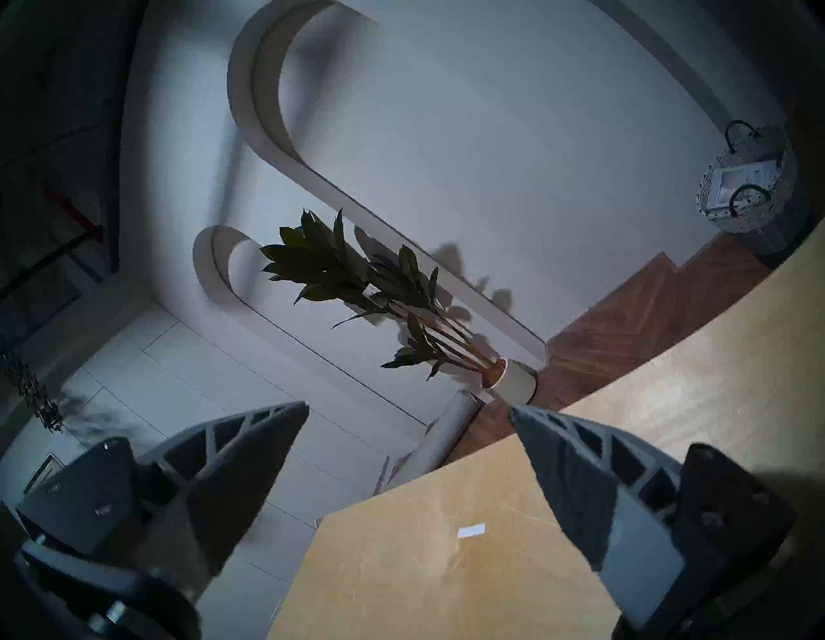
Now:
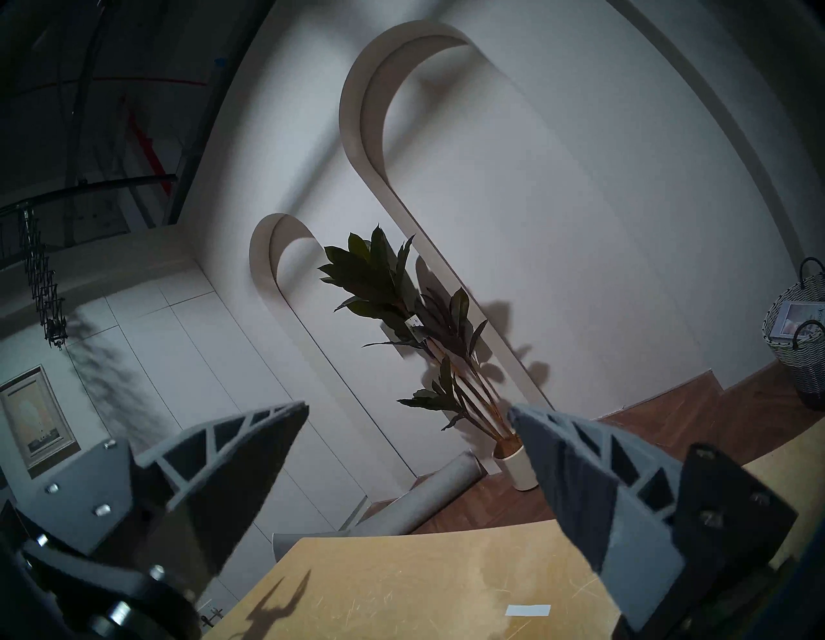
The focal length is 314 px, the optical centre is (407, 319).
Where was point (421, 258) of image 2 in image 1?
[357, 227]
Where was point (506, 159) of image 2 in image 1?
[408, 105]
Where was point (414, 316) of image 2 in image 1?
[369, 285]
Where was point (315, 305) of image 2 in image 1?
[276, 302]
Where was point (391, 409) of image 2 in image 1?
[382, 375]
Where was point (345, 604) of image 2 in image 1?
[359, 561]
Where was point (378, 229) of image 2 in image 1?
[305, 214]
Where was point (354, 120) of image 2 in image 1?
[250, 112]
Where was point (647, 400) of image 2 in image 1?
[608, 295]
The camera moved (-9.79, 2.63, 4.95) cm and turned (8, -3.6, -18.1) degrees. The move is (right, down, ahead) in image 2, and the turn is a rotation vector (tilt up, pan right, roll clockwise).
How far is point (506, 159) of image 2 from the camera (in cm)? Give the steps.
Same point in image 1: (408, 105)
Lens distortion: too large to triangulate
Estimated depth ≈ 139.7 cm
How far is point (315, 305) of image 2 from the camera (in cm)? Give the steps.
Same point in image 1: (276, 302)
Lens distortion: small
Without the rotation = (276, 302) rotated by (-8, 3.6, 18.1) degrees = (304, 309)
Parallax in x = 304 − 315 = -11 px
Pixels from centre = 304 − 407 = -103 px
Depth = (focal length × move right − pixels from centre × move ahead) / parallax = (314 × (-9.79) − (-103) × 4.95) / (-11) = (-3074.06 − (-509.85)) / (-11) = -2564.21 / (-11) = 233.1 cm
